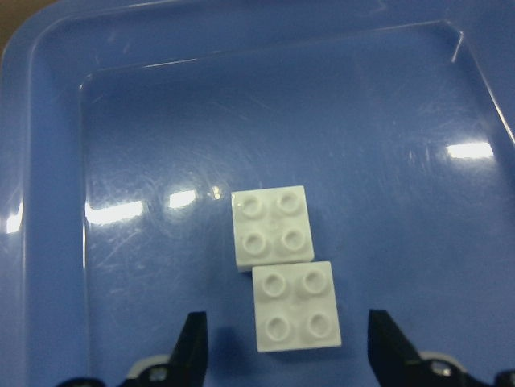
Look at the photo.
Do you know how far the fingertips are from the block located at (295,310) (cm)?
2.4 cm
